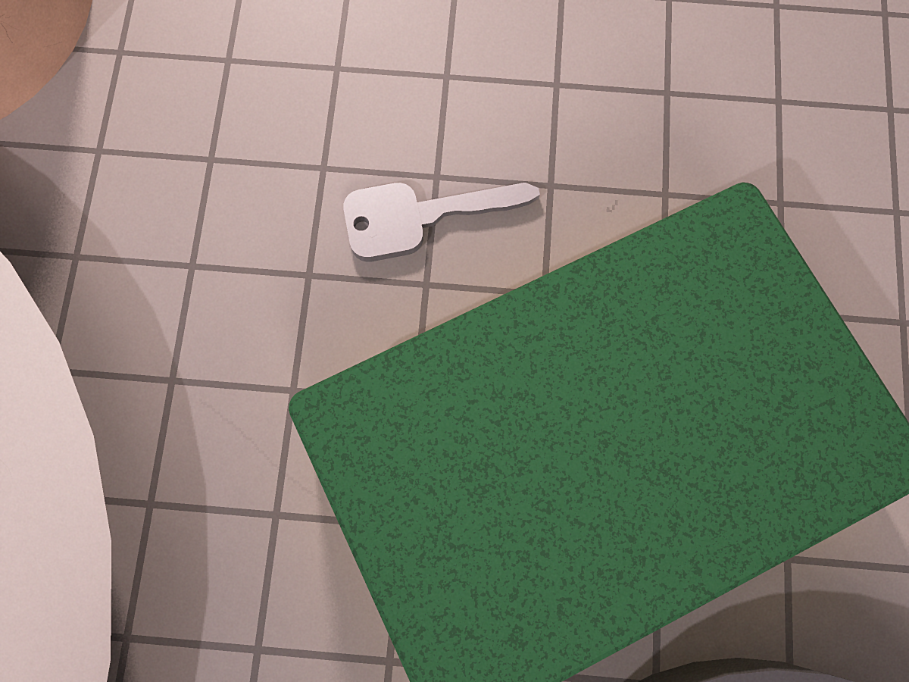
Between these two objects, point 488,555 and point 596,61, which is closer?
point 488,555

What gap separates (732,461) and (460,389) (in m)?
0.057

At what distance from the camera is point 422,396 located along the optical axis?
0.173m

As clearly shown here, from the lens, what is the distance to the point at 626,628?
161 mm

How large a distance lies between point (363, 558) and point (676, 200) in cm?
12.1

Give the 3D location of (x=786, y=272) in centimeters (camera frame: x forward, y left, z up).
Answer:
(18.0, -7.1, 1.5)

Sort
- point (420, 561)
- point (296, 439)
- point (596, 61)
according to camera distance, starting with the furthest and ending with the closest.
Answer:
point (596, 61) > point (296, 439) > point (420, 561)

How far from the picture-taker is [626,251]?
0.596ft

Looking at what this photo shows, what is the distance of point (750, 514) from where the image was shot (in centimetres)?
16.7

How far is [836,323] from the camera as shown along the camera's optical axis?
177mm

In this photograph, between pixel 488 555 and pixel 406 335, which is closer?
pixel 488 555

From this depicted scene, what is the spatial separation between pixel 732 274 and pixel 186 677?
149 millimetres

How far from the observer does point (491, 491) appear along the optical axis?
0.551 ft

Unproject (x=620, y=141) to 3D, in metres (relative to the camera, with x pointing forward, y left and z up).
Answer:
(0.221, -0.044, 0.053)

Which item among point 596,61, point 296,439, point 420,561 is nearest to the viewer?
point 420,561

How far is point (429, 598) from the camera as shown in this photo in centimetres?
16.3

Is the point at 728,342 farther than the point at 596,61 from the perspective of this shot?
No

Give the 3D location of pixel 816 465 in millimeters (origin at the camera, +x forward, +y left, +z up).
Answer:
(169, -73, -25)

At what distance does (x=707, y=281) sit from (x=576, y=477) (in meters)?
0.051

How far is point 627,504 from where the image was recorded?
0.167 metres

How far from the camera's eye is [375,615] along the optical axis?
19.0 cm

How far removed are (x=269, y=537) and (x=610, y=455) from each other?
0.267 ft

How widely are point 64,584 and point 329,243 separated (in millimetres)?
98
